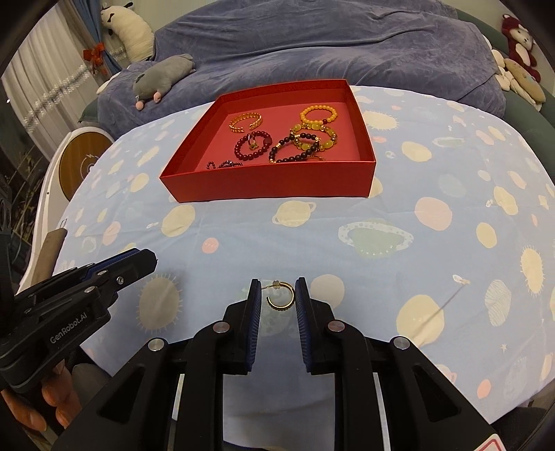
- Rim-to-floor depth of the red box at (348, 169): 4.7cm
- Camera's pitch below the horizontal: 54 deg
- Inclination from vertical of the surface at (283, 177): 0 deg
